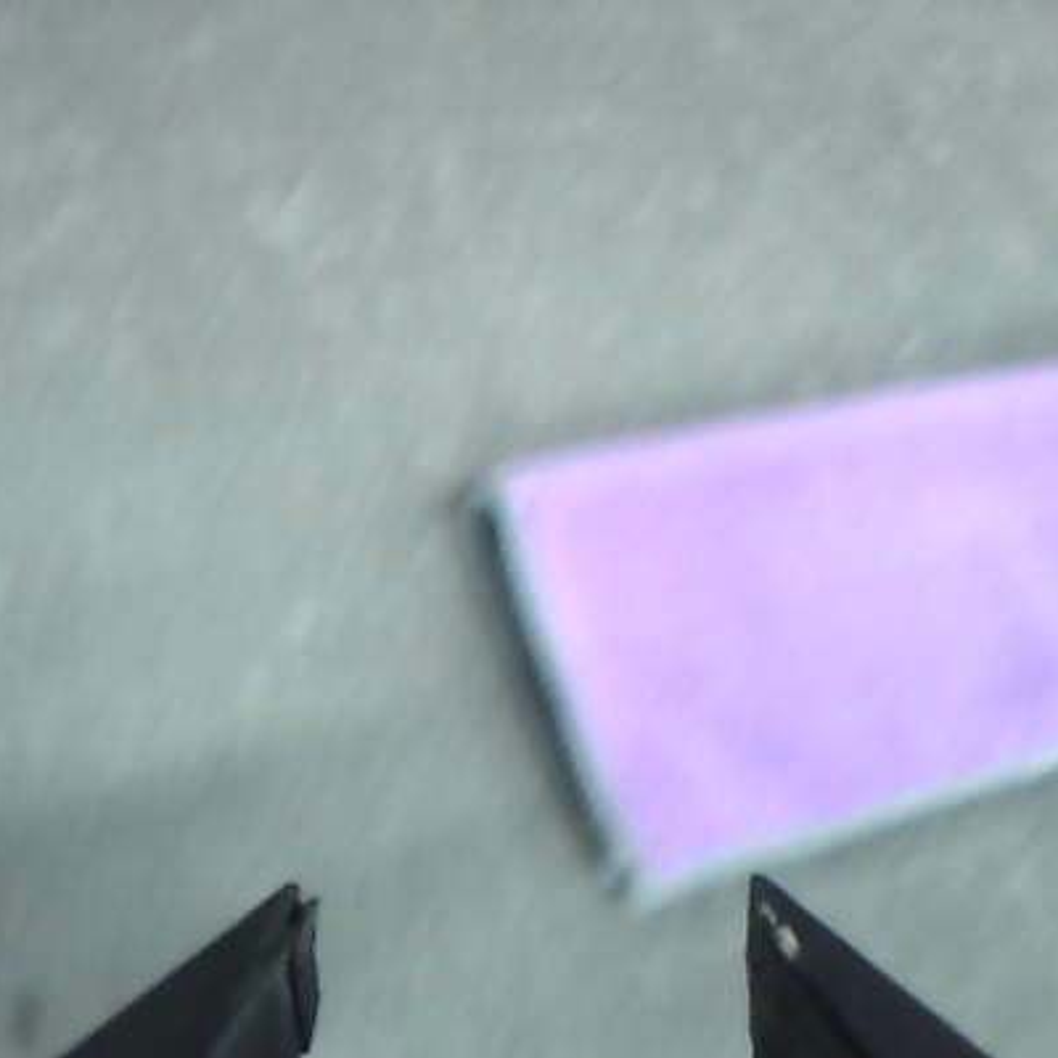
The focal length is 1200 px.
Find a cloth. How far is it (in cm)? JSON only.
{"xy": [876, 609], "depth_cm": 35.4}
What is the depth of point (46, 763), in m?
0.293
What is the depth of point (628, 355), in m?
0.380
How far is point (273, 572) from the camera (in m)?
0.325
